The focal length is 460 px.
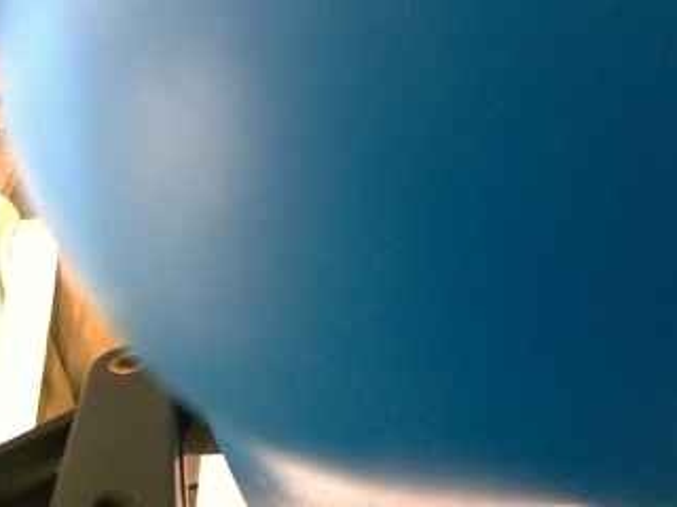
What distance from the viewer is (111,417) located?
2.81 inches

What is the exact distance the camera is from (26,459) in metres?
0.072

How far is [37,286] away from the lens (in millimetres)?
310

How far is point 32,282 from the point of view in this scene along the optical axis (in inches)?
12.27

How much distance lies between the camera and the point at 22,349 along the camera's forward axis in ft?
0.939

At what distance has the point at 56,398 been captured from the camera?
300 mm

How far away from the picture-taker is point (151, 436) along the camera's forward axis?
0.068 meters

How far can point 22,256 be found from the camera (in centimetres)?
32.4

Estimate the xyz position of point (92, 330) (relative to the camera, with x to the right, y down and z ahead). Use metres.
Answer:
(-0.180, 0.057, 0.330)

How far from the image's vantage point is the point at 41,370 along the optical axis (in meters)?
0.284

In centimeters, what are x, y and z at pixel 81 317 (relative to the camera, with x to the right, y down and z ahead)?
(-18.8, 4.7, 32.8)

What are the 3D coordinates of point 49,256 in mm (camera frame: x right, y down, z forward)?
(-210, 2, 327)
